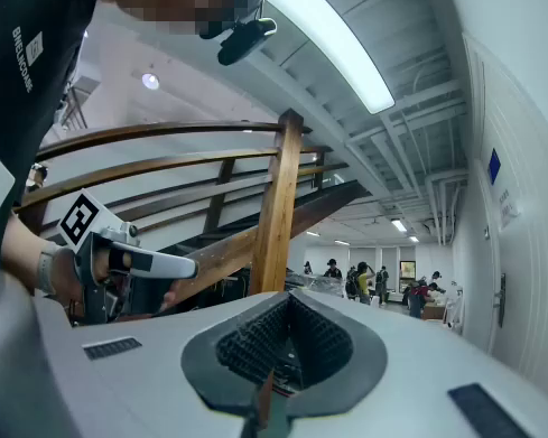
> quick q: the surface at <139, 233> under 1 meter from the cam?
no
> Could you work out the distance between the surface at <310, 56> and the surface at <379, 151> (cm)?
roughly 158.1 centimeters
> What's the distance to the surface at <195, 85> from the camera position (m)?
roughly 1.749 meters
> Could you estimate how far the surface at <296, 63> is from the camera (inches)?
roughly 44.7 inches
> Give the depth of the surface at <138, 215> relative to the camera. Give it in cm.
roughly 66.9 centimeters
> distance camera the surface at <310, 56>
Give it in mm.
roughly 1044 millimeters
